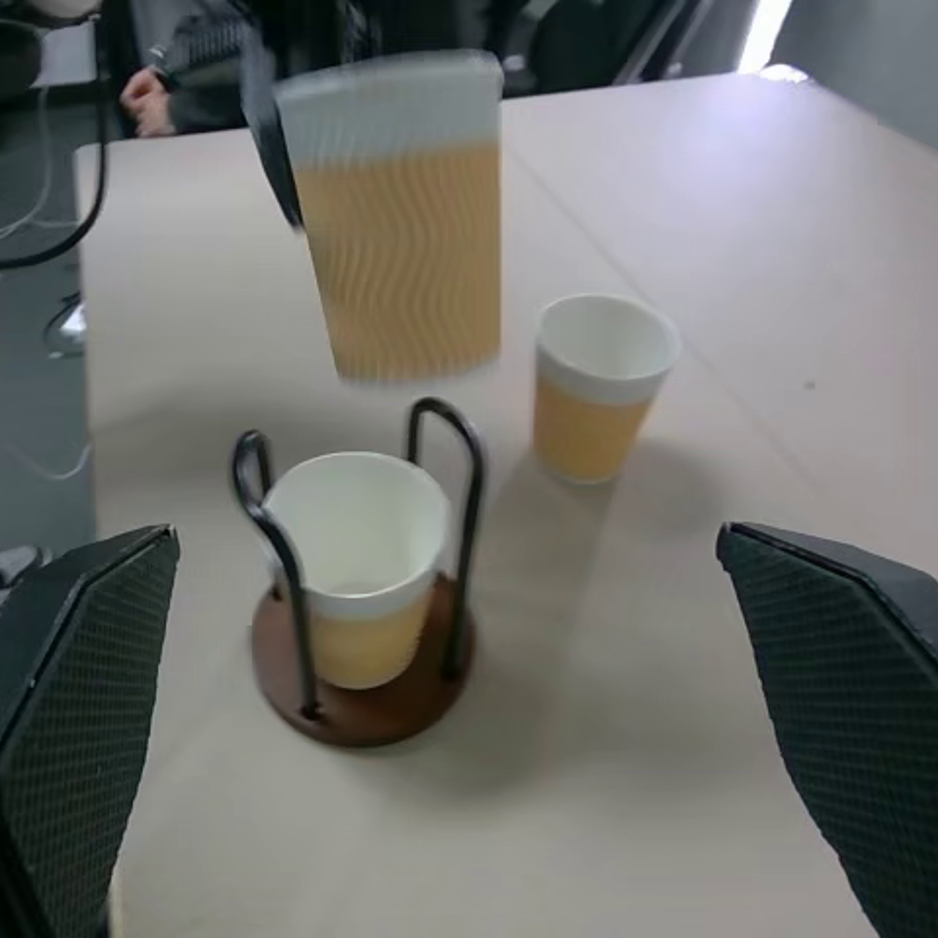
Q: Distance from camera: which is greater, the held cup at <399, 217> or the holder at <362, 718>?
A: The holder.
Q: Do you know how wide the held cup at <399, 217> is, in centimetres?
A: 5.7 cm wide.
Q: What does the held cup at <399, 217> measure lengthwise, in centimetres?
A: 8.7 cm end to end.
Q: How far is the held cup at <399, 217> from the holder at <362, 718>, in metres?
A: My estimate is 0.213 m.
